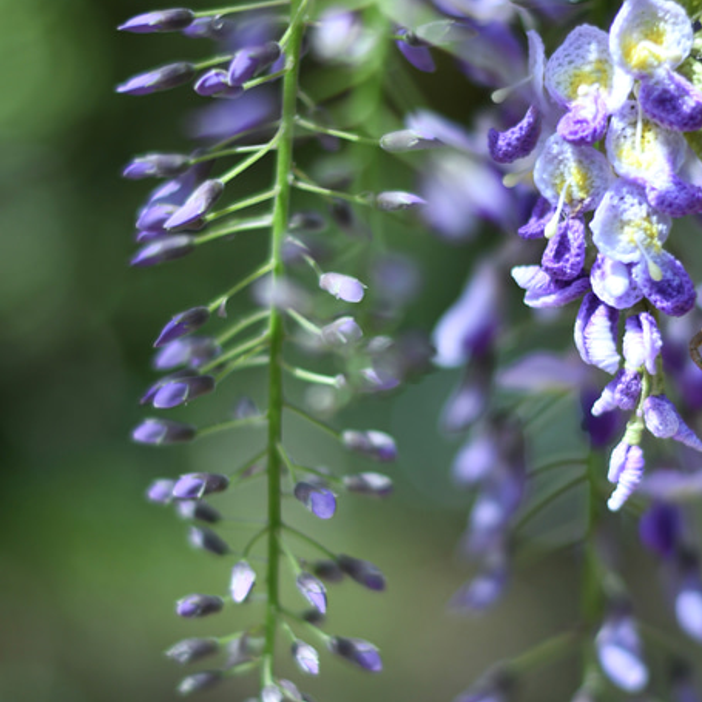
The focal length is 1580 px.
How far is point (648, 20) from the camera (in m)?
0.277
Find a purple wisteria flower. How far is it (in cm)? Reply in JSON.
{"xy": [658, 59], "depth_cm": 27.8}
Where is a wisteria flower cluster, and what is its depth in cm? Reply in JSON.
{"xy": [614, 205], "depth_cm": 27.9}
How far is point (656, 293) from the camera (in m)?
0.278
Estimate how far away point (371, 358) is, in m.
0.334
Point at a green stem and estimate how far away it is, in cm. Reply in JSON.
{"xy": [275, 317], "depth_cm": 31.8}
